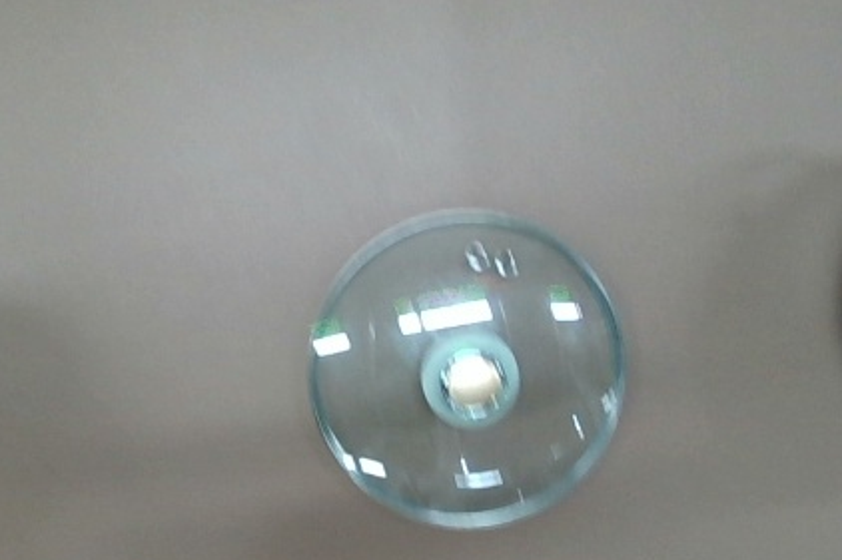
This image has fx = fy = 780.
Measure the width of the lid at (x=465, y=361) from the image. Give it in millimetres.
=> 236 millimetres
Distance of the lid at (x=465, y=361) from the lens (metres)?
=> 0.561 metres
